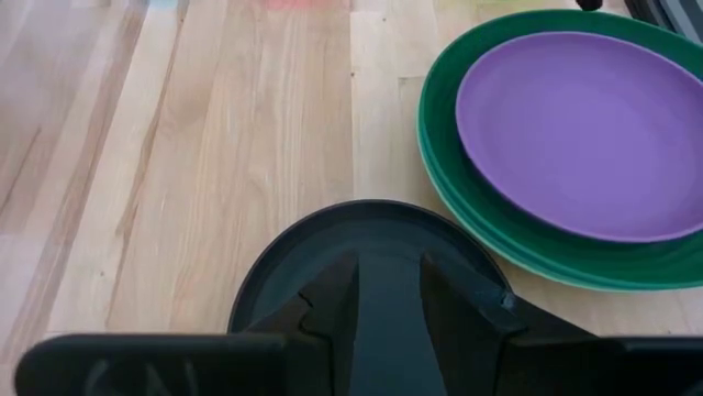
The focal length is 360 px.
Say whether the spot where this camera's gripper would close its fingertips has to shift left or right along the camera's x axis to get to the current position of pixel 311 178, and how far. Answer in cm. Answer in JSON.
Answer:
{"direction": "left", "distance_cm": 4.6}

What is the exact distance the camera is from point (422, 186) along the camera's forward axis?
0.307 metres

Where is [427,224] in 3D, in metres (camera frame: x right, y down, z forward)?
(0.058, 0.020, 0.272)

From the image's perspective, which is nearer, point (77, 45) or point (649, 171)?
point (649, 171)

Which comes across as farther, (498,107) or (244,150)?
(244,150)

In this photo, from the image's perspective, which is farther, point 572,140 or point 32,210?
point 32,210

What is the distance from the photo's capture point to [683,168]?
25.5 centimetres

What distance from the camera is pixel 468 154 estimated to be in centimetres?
26.4

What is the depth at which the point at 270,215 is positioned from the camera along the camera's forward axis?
0.302 metres

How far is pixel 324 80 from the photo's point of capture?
1.189 feet

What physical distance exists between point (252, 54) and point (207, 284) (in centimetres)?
24.5

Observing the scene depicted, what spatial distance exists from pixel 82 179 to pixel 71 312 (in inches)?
4.75

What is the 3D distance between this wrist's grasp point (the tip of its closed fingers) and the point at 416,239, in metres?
0.173

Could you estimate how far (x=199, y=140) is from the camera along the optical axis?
33.8cm

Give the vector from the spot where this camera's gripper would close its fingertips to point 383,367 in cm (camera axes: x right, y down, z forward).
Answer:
(1.1, 9.7, 13.3)

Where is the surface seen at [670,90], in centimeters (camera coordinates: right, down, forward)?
(25.3, -8.5, 28.0)

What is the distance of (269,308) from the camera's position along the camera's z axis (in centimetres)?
25.8

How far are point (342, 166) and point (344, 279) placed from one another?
24.2cm

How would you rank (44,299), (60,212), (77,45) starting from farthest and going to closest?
(77,45)
(60,212)
(44,299)

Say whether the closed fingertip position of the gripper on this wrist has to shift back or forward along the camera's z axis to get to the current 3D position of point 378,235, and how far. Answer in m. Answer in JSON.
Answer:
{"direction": "forward", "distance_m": 0.172}

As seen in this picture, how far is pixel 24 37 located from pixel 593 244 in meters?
0.605

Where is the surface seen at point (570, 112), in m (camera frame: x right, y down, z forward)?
(0.184, -0.072, 0.297)

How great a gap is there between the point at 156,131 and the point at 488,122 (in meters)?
0.306

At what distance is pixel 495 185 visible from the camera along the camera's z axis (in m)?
0.247

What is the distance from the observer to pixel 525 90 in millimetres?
308

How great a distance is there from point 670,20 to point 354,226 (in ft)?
1.225

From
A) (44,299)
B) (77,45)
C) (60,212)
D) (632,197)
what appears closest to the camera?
(632,197)
